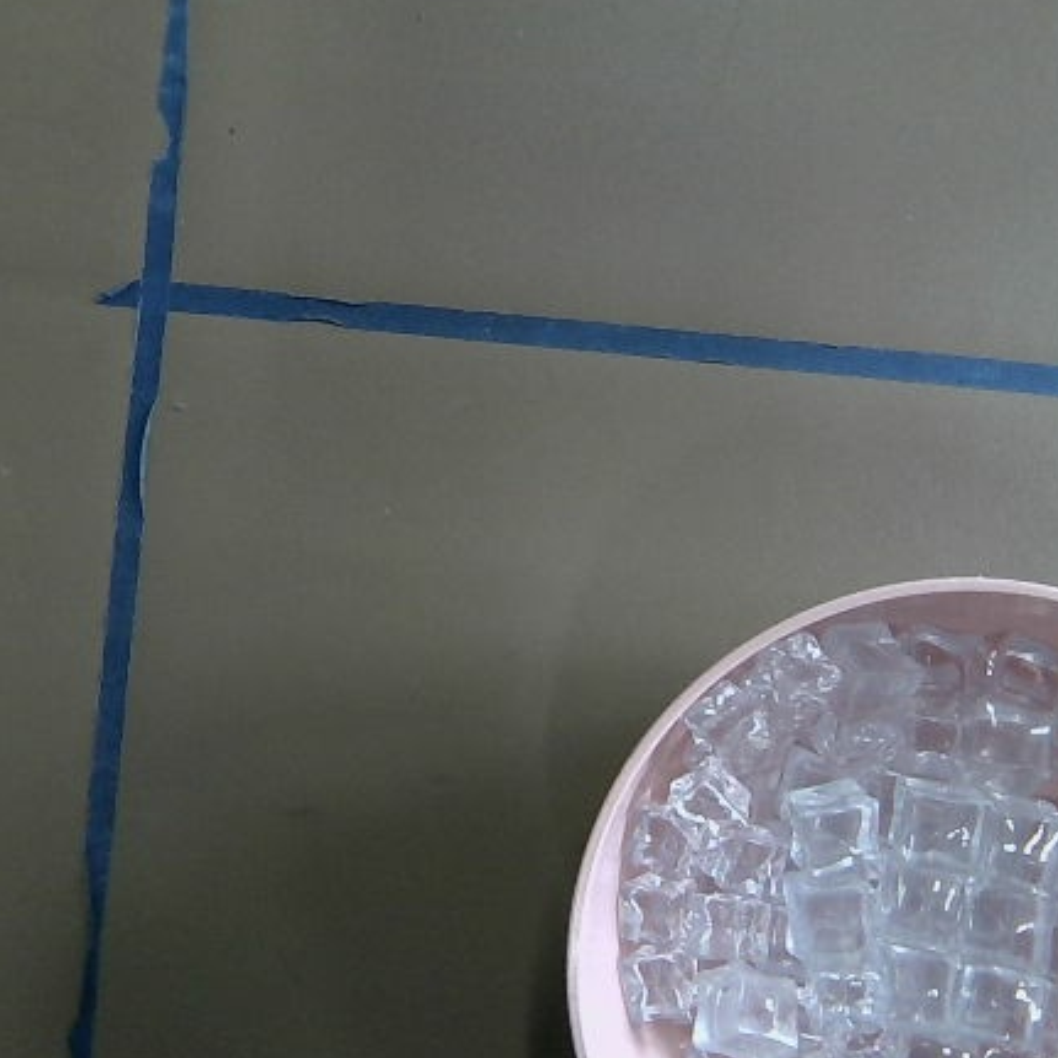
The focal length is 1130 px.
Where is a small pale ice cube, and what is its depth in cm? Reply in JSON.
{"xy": [747, 1010], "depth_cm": 33.3}
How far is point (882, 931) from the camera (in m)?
0.332
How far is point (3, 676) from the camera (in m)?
0.395
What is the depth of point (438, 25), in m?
0.383
